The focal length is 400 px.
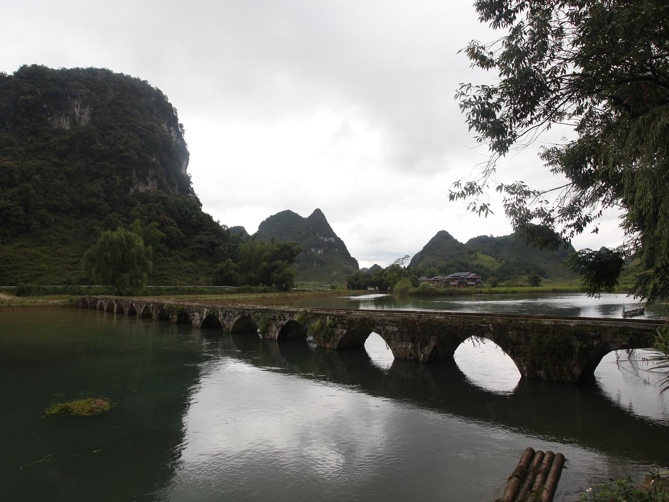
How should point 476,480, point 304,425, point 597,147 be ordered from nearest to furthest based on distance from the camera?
point 476,480 < point 597,147 < point 304,425

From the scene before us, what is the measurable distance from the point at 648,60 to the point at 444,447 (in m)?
9.50

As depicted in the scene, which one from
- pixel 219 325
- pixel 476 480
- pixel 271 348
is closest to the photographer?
pixel 476 480

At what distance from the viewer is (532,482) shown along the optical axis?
22.3ft

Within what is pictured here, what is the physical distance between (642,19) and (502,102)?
2.93 meters

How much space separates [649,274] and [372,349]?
1444cm

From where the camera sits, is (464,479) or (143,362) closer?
(464,479)

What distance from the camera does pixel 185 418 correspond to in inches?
466

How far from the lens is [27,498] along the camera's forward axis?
758 cm

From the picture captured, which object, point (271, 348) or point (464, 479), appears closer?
point (464, 479)

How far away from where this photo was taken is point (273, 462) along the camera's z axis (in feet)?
29.5

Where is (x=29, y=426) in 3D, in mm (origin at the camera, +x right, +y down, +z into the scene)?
(-8540, 4928, 11133)

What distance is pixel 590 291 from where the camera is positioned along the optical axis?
1277cm

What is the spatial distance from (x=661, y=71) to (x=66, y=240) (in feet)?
303

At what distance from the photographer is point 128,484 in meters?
8.09

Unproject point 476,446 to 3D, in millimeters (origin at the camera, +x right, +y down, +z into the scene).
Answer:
(3435, 4719, 9522)

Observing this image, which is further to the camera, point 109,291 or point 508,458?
point 109,291

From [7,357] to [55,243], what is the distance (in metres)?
67.6

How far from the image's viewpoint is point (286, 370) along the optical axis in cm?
1809

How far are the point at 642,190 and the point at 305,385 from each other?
12.5 m

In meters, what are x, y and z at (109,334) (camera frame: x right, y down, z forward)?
(-16.19, 6.01, 28.71)

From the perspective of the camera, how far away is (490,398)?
13271 mm

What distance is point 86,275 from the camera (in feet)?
203
